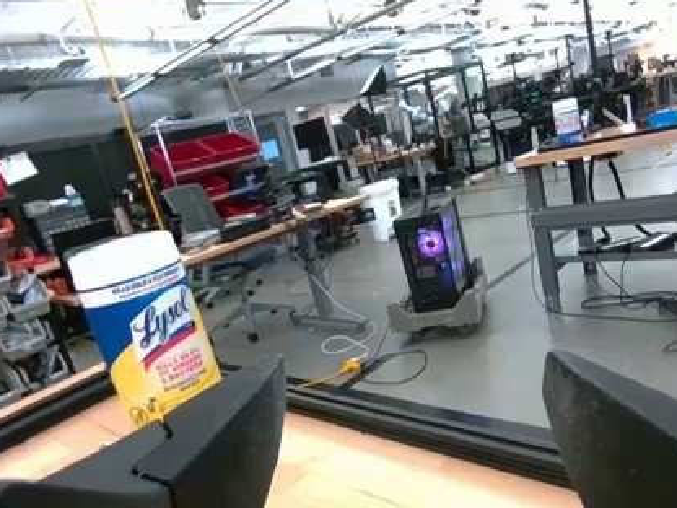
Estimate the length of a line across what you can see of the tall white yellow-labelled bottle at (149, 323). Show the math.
True size ≈ 9.8 cm
Edges: (98, 343), (195, 306)
Size in pixels = √((195 - 98)² + (343 - 306)²) = 104 px
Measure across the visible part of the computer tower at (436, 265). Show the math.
True size ≈ 47.9 cm
Edges: (424, 214), (447, 309)
Size in pixels = √((447 - 424)² + (309 - 214)²) = 98 px
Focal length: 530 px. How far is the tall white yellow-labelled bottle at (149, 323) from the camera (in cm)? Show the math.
Distance from the camera = focal length · true size / size in pixels = 530 · 9.8 / 104 = 49.9 cm
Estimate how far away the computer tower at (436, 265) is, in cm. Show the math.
Distance from the camera = focal length · true size / size in pixels = 530 · 47.9 / 98 = 259.1 cm
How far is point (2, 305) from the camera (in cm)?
195.3
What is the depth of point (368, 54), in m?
4.91
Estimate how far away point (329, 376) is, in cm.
253.9
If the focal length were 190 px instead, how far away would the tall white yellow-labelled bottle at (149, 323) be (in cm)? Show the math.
Distance from the camera = focal length · true size / size in pixels = 190 · 9.8 / 104 = 17.9 cm
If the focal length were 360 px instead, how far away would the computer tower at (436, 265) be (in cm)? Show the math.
Distance from the camera = focal length · true size / size in pixels = 360 · 47.9 / 98 = 176.0 cm
